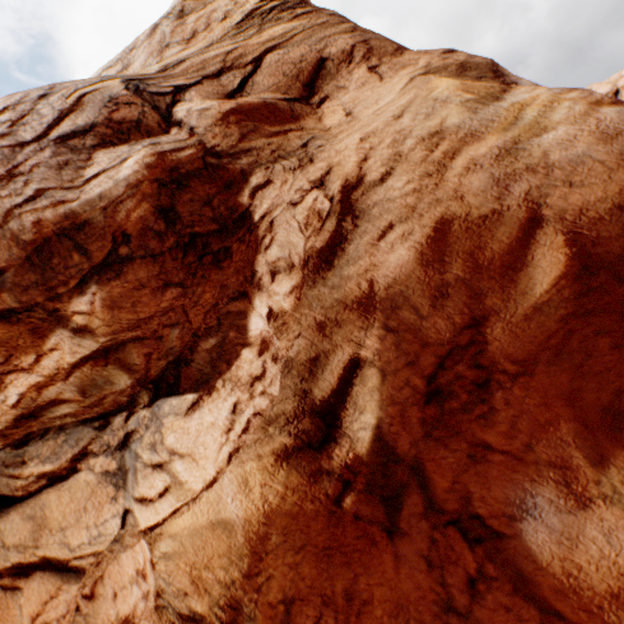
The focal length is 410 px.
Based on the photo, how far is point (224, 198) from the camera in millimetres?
8841

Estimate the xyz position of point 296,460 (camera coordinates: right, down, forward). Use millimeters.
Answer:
(-259, 2384, 6354)

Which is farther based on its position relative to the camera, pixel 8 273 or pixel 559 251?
pixel 8 273

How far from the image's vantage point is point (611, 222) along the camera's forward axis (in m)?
6.15

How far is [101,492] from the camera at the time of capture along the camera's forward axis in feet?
23.5

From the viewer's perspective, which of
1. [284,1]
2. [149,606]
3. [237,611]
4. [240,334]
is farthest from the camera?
[284,1]

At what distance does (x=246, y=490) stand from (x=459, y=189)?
5923mm

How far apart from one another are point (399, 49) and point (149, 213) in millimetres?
8345

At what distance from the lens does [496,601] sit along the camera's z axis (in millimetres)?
5716

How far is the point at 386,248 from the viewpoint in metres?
7.05

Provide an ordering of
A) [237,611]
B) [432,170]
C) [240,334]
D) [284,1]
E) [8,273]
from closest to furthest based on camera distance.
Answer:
[237,611], [432,170], [240,334], [8,273], [284,1]

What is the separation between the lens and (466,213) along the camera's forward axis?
6741mm

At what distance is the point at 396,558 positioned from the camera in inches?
232

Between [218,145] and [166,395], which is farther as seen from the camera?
[218,145]

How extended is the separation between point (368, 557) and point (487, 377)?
3.28 metres

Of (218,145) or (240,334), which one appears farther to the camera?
(218,145)

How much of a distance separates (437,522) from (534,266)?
13.8ft

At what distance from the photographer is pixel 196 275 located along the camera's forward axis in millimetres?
8676

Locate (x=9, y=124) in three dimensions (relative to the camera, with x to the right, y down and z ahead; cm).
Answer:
(-815, -501, 1107)

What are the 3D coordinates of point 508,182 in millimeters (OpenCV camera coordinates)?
(3099, -2014, 6699)

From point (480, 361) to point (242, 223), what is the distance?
17.4ft

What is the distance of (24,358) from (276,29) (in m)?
12.5

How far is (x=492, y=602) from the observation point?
5.70 metres
